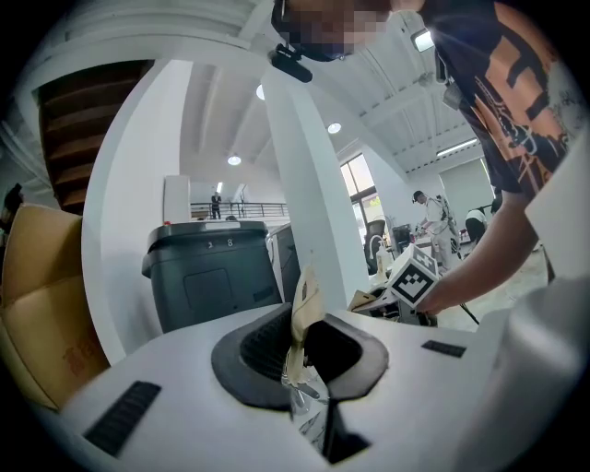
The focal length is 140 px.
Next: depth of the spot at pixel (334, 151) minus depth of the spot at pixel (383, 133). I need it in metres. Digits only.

-1.41

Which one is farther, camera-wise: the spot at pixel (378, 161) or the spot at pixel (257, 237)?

spot at pixel (378, 161)

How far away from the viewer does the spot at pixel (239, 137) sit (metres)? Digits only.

3.80

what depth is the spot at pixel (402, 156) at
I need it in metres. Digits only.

2.86

